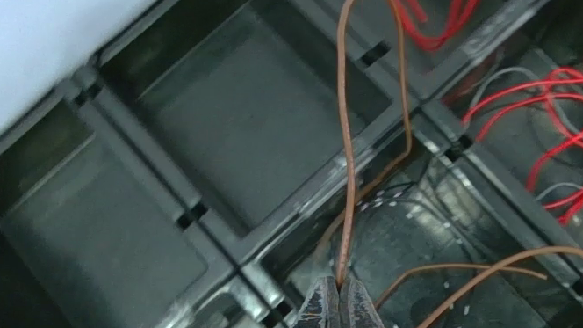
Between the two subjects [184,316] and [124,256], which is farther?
[124,256]

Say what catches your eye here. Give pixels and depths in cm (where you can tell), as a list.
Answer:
- brown wire (349, 127)
- tray (169, 178): 29.2 cm

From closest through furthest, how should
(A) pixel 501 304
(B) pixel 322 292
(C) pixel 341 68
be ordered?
(B) pixel 322 292, (C) pixel 341 68, (A) pixel 501 304

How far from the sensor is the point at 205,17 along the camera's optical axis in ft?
1.275

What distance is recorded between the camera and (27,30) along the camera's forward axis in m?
0.335

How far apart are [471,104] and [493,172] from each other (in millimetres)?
91

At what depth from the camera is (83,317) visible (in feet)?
1.177

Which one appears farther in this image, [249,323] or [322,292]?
[249,323]

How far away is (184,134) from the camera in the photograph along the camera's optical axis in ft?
1.256

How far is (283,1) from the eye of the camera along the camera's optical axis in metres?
0.324

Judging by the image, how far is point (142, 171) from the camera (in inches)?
11.59

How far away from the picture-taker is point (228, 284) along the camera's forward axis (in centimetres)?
27.6

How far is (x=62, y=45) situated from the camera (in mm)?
361

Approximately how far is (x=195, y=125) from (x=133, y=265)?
3.86 inches

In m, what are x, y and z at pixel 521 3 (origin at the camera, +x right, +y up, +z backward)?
(0.117, 0.081, -0.289)

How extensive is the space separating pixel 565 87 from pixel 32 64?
0.325 metres

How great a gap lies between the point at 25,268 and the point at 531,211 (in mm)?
304

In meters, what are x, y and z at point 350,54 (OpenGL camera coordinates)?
(0.031, 0.055, -0.294)
